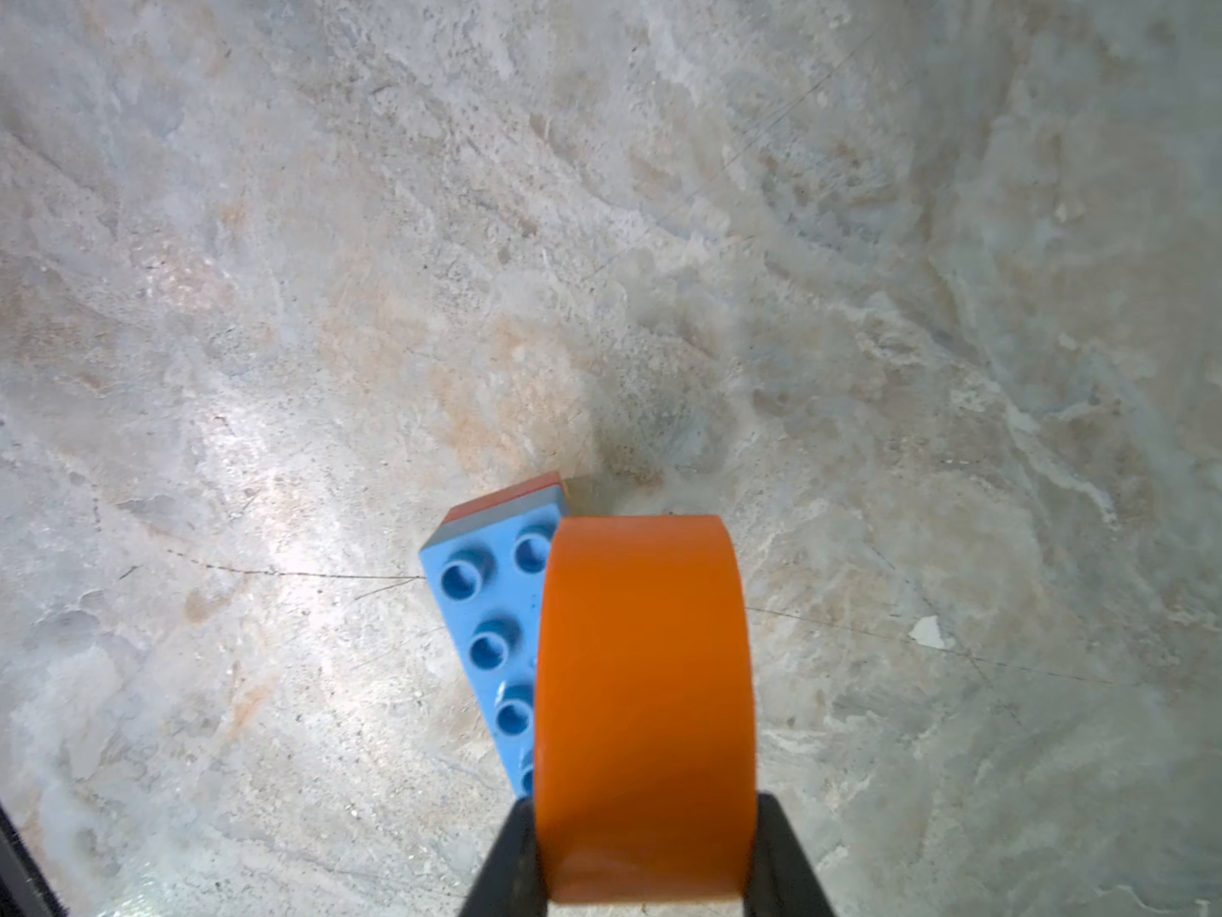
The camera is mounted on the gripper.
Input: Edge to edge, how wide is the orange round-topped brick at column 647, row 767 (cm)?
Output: 3 cm or so.
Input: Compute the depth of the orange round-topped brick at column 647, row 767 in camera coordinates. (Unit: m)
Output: Its depth is about 0.08 m.
